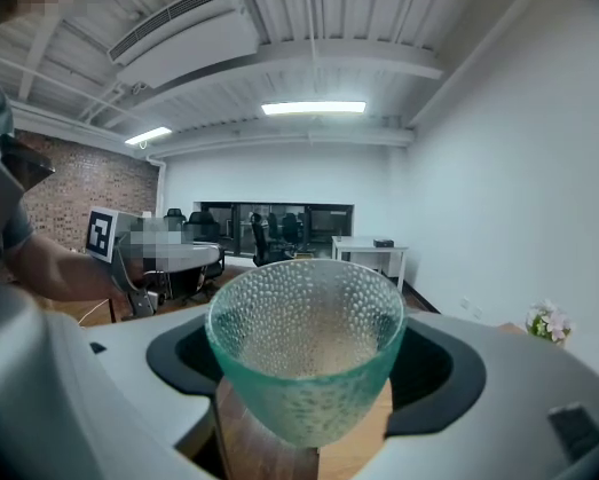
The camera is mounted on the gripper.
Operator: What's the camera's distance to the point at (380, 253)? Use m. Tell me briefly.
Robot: I'd estimate 2.61 m.
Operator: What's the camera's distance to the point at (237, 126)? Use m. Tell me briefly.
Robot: I'd estimate 2.43 m.
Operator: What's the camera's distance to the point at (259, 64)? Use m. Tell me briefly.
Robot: I'd estimate 0.99 m.
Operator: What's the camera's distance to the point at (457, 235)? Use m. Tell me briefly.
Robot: I'd estimate 1.14 m.
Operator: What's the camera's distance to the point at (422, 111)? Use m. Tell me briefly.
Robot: I'd estimate 1.28 m.
